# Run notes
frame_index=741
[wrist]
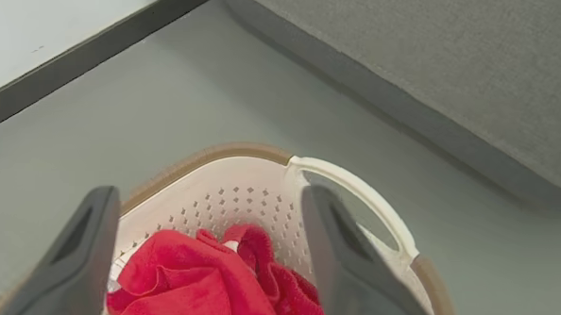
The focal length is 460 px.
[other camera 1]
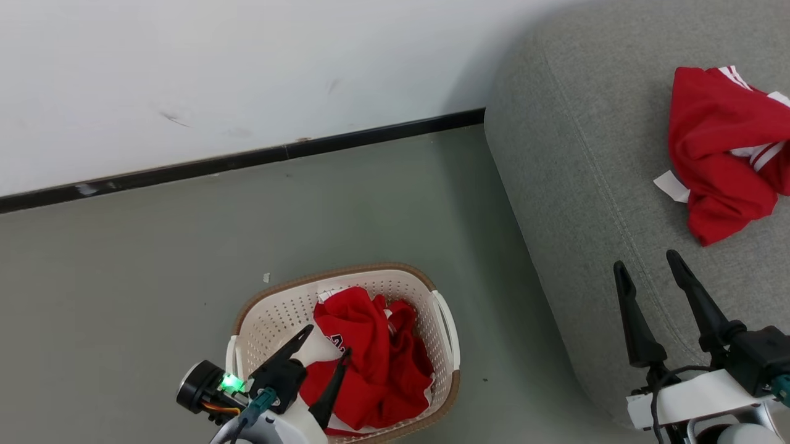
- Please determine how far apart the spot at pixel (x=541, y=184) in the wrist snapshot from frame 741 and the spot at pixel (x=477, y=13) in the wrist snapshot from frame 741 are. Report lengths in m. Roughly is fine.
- Close to 0.17 metres.
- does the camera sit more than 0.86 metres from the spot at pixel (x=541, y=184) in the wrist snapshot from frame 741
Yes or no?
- no
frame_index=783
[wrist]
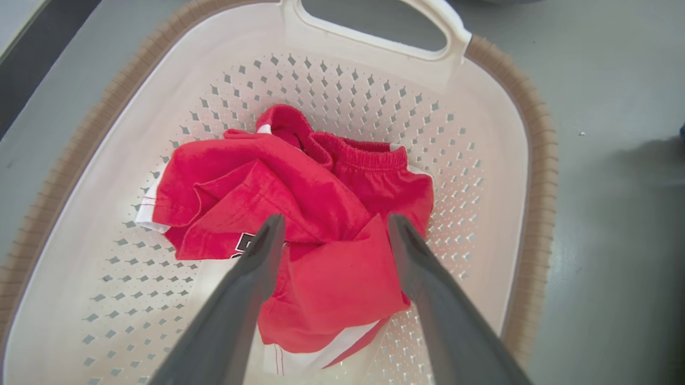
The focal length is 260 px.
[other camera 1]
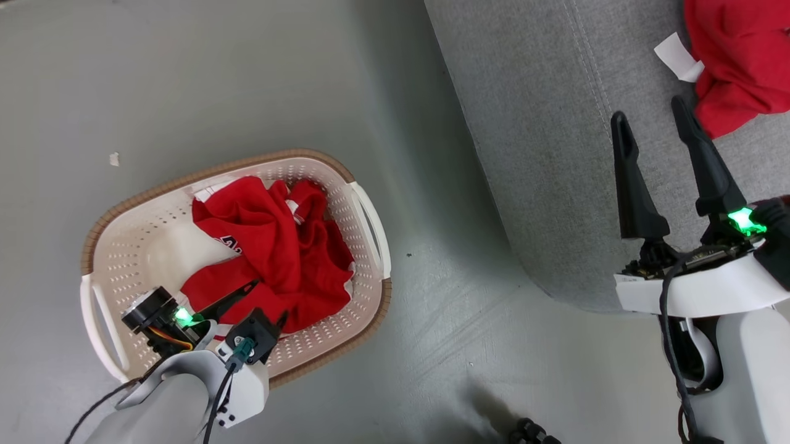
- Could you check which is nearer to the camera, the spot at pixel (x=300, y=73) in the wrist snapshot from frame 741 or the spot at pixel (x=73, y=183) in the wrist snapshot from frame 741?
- The nearer one is the spot at pixel (x=73, y=183) in the wrist snapshot from frame 741.
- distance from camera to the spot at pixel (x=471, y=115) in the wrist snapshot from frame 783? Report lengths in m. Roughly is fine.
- Roughly 0.15 metres.
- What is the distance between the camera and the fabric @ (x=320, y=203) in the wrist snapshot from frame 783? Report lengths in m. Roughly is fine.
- I'd say 0.18 metres.
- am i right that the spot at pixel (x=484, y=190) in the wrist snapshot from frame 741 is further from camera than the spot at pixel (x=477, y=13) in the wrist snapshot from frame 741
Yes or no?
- yes
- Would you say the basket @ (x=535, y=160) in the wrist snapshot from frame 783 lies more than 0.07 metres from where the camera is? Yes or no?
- yes
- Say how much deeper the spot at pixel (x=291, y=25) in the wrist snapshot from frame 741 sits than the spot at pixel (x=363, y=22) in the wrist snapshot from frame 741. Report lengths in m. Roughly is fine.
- 0.09 metres farther.
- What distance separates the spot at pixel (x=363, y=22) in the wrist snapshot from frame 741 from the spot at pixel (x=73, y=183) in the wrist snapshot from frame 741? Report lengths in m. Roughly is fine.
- Best guess: 0.35 metres.
